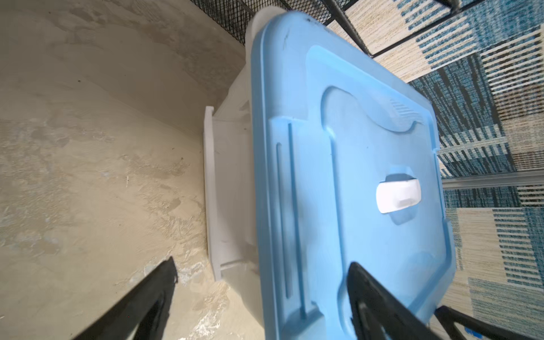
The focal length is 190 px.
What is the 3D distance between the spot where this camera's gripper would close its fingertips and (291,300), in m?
0.02

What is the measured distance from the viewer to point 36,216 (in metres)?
0.17

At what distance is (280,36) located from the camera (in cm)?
11.1

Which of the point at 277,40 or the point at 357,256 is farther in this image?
the point at 357,256

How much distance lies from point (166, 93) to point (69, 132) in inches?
4.23

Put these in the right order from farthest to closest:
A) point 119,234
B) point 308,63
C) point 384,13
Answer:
point 384,13 > point 119,234 > point 308,63

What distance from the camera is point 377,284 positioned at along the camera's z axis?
2.90 inches

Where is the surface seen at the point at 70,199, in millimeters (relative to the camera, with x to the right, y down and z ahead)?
(-183, 33, 183)

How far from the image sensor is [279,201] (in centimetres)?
9.9

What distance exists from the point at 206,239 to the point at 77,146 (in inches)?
6.62

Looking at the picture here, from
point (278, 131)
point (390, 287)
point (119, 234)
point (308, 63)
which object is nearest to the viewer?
point (278, 131)

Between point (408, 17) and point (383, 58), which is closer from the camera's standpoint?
point (408, 17)

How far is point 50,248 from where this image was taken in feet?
0.56

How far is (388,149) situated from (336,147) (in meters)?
0.09

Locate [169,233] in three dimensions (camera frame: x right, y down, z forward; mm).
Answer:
(-108, 78, 227)

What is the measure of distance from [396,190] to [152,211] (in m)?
0.26

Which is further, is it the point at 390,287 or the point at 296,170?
the point at 390,287

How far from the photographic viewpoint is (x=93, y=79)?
8.21 inches

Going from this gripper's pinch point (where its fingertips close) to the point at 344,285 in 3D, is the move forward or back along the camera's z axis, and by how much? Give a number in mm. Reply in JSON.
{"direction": "forward", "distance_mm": 28}

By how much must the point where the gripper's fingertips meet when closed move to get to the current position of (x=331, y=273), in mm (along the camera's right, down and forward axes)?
(44, 12, 22)

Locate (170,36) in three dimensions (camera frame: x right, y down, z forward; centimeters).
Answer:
(-12.7, -16.8, 26.8)

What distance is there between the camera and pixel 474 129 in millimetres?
488

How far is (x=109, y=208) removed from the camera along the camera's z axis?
19.9 cm

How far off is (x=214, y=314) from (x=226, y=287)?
0.03 m

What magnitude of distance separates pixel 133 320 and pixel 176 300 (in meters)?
0.19

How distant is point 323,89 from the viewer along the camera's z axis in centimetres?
13.5

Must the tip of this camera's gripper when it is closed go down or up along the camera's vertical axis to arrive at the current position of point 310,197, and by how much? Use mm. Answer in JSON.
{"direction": "up", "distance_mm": 32}
